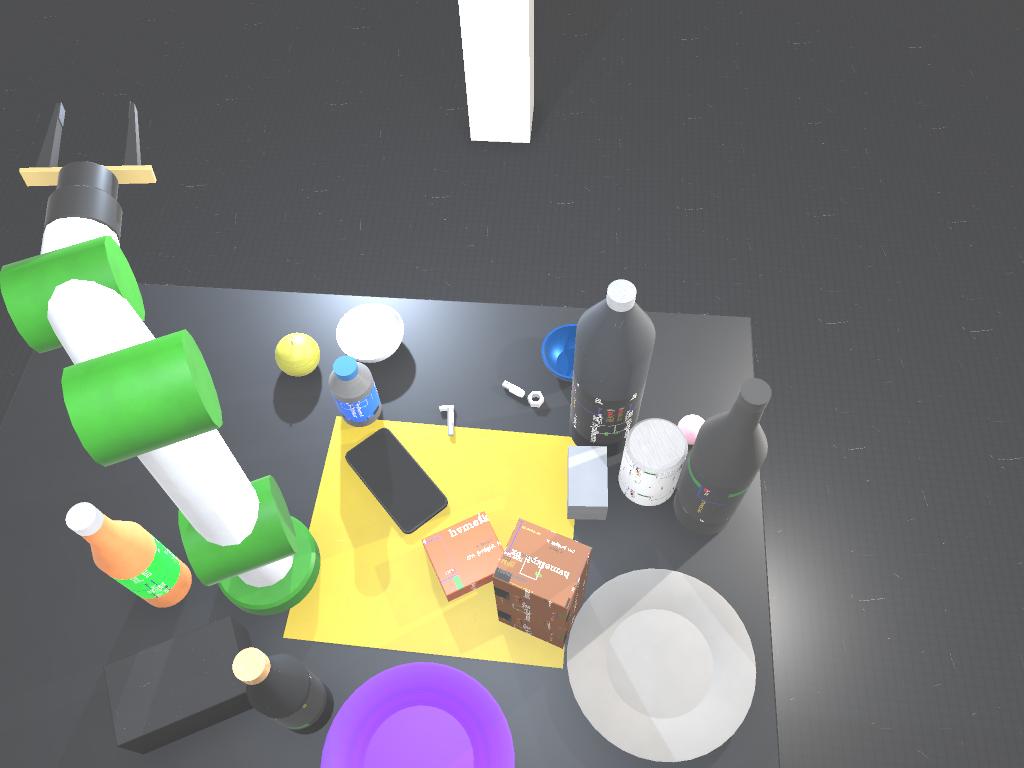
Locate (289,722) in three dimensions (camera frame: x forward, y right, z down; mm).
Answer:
(887, -232, 354)

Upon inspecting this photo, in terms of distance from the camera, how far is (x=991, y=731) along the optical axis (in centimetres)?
150.4

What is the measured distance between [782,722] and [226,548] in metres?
1.091

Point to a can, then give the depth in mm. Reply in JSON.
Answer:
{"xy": [652, 461], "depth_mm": 1000}

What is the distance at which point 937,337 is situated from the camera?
1.914 meters

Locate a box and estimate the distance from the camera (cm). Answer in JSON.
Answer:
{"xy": [177, 686], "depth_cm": 92.3}

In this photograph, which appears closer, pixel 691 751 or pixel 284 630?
pixel 691 751

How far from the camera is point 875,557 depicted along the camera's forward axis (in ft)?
5.465

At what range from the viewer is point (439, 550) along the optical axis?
103.8 centimetres

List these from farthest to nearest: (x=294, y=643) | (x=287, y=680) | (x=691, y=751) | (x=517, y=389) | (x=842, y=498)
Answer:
(x=842, y=498) → (x=517, y=389) → (x=294, y=643) → (x=691, y=751) → (x=287, y=680)

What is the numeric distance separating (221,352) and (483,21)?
111.0 centimetres

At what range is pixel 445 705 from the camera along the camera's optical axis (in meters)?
0.969

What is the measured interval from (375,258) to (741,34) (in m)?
1.269

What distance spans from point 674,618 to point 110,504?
73.5 cm

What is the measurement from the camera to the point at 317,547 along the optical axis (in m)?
1.058

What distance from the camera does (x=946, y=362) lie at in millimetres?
1881

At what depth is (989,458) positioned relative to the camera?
176.4 cm

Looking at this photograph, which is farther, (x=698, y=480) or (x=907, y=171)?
(x=907, y=171)

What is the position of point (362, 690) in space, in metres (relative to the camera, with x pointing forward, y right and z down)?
(0.969, -0.171, 0.350)
